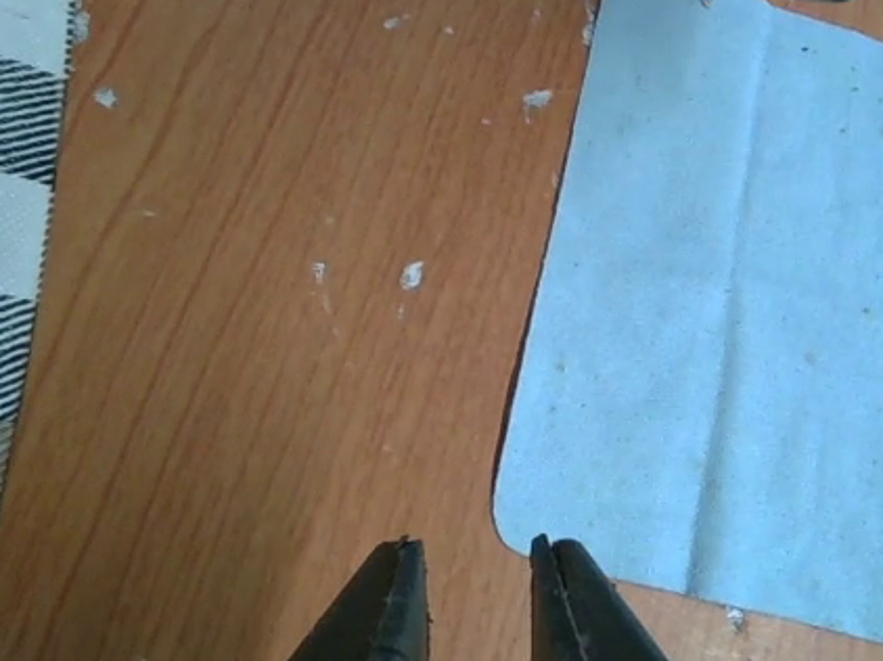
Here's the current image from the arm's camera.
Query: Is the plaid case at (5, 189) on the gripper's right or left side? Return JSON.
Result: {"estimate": "left"}
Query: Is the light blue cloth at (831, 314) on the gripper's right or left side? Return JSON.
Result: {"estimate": "right"}
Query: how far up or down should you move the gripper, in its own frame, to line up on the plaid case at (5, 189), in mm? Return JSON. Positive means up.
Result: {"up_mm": 39}
